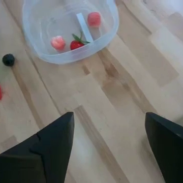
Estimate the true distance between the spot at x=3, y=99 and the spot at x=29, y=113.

0.07 m

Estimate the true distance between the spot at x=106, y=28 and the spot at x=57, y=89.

0.16 m

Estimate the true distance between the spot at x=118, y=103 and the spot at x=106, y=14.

0.20 m

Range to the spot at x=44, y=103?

0.31 m

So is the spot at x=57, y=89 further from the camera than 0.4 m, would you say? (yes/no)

No

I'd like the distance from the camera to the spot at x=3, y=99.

0.33 m

